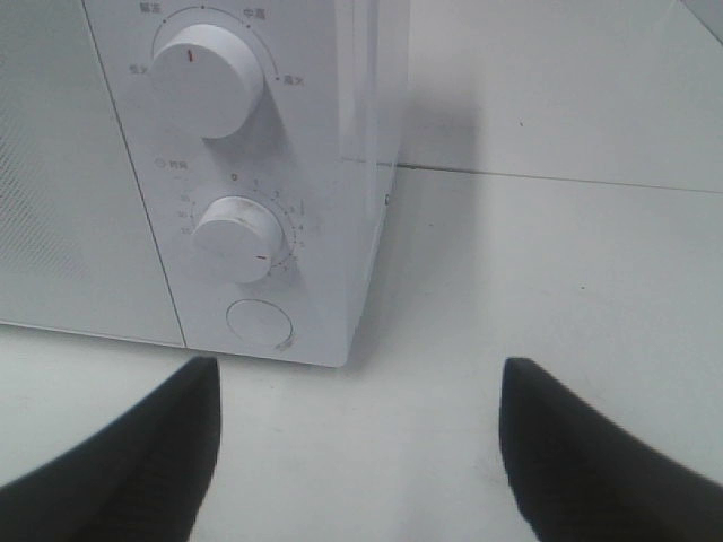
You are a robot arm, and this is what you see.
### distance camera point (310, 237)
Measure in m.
0.256m

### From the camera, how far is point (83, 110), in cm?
23.4cm

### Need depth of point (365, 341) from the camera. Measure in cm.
35.0cm

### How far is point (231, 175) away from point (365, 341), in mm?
152mm

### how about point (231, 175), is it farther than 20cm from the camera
Yes

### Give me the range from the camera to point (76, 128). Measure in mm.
240mm

